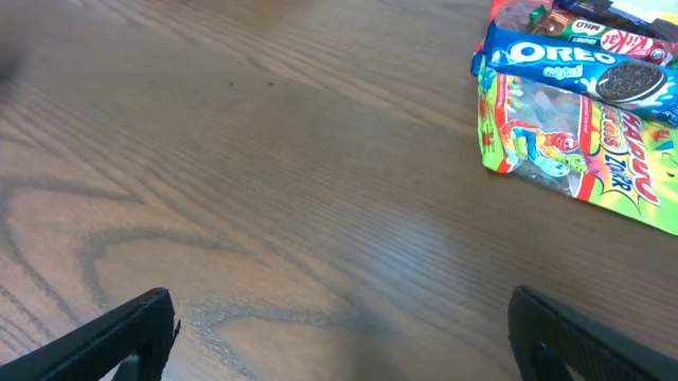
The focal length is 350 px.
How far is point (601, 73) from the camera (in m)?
0.304
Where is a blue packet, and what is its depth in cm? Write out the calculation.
Pixel: (631, 84)
Edges: (576, 92), (590, 49)
Apparent size = √((590 - 576)² + (92 - 49)²) = 45 px
Actual size ≈ 4.1 cm
Depth = focal length × actual size / apparent size = 350 × 4.1 / 45 = 31.9 cm
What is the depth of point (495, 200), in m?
0.261
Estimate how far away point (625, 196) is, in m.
0.249
